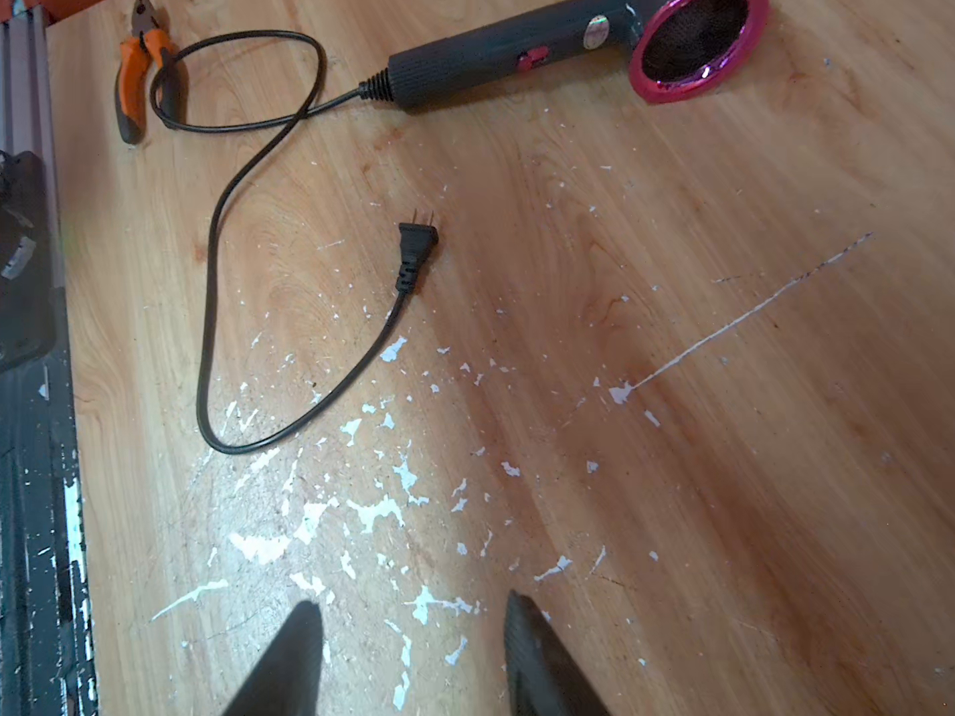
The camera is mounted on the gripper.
With respect to the gripper, is the black hair dryer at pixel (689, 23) located on the left or on the right?
Going by the photo, right.

What's the move from fingertips to the plug, per gripper axis? Round it.
The move is 0 inches left, 1 inch up and 10 inches forward.

In the approach direction, what's the distance between the fingertips and the black hair dryer? Round it.
Something like 11 inches.

Vertical misalignment, gripper frame, to the black hair dryer: how much and which way? Round it.
Nudge it 6 inches up.

